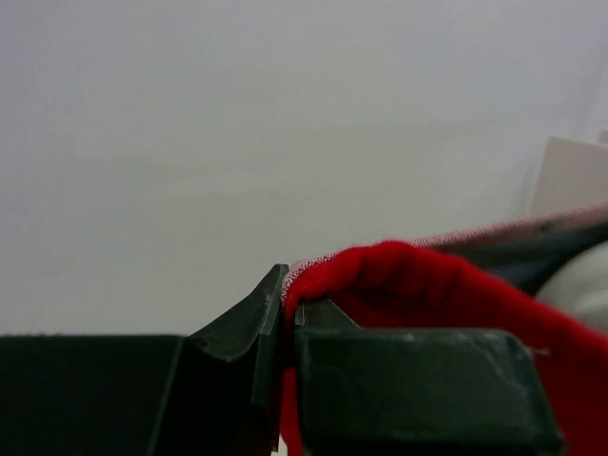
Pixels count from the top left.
Q: Which is nearer to the camera, would you say: the surface at [256, 118] or the surface at [126, 436]?
A: The surface at [126, 436], I think.
Q: Based on this photo, what's the distance between the surface at [557, 121] and the surface at [126, 436]?
A: Just about 101.0 cm.
Q: I'm wondering how far the surface at [286, 100] is from the surface at [596, 117].
A: About 78.7 cm, straight-line.
Q: Of the surface at [286, 100] and the surface at [64, 54], which sits deeper in the scene?
A: The surface at [286, 100] lies farther out.
Q: What's the distance to the surface at [557, 121] from the camera position?
A: Its depth is about 81.9 cm.
Q: Estimate the distance from the camera to the surface at [186, 96].
A: Roughly 49.1 cm from the viewpoint.
